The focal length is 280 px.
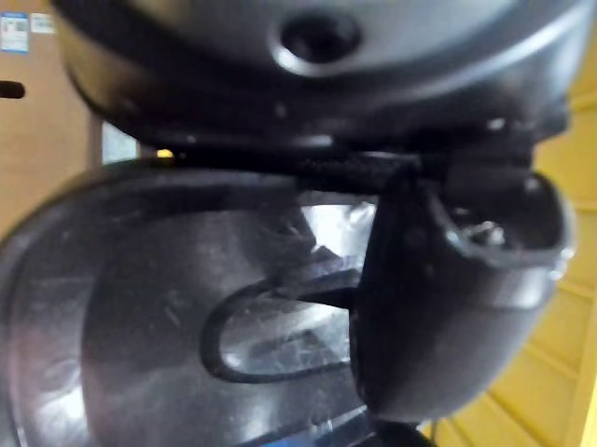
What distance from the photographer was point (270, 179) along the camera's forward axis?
0.062m

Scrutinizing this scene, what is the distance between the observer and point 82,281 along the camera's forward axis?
2.62 inches

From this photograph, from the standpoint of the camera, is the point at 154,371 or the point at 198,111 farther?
the point at 154,371

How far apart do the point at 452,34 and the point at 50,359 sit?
0.105m

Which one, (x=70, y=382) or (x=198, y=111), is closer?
(x=198, y=111)

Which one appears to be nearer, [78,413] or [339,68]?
[339,68]

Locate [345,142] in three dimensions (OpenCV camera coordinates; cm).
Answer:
(0.6, -1.7, 4.9)

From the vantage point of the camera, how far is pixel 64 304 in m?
0.065

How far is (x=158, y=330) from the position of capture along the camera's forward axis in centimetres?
8.3

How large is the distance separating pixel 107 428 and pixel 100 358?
0.072 feet

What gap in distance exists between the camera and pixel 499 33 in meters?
0.035

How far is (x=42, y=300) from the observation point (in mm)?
61

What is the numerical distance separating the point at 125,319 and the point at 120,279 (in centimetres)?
1.3

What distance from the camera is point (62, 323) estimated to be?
6.7 cm

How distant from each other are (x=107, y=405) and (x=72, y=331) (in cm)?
2.7

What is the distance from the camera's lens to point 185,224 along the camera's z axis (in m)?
0.076

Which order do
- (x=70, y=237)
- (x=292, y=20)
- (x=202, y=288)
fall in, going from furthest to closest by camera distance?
1. (x=202, y=288)
2. (x=70, y=237)
3. (x=292, y=20)

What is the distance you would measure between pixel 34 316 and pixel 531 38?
4.06 inches

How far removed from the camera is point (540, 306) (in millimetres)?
46

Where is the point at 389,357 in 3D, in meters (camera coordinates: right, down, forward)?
(0.018, 0.026, 0.062)

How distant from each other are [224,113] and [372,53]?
2.4cm

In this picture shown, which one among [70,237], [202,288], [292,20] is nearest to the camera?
[292,20]

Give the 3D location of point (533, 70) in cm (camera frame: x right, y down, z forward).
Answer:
(3.0, -2.3, 3.7)
